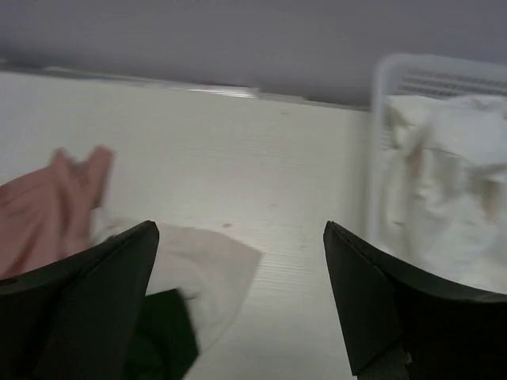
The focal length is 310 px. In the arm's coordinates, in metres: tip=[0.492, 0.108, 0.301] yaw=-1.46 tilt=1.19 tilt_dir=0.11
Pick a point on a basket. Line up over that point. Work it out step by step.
Basket: pixel (402, 74)
Where the gripper would land: (248, 269)
Offset right in the picture ~ 0.204 m
Offset up in the picture ~ 0.251 m
Picture right, in the arm's axes = (cos(yaw), sin(yaw)) = (cos(-1.46), sin(-1.46)) = (0.111, -0.994)
Picture up, in the arm's axes = (-sin(yaw), cos(yaw)) = (0.994, 0.111)
Move = offset right * picture right + offset up * picture up = 0.204 * (0.111, -0.994) + 0.251 * (0.994, 0.111) = (0.272, -0.175) m
New position = tip + move = (0.492, 0.108) + (0.272, -0.175) = (0.764, -0.067) m
Length of the move = sqrt(0.272**2 + (-0.175)**2) = 0.323 m
Lined up before the move (within 0.02 m)? 0.323 >= 0.02, so no
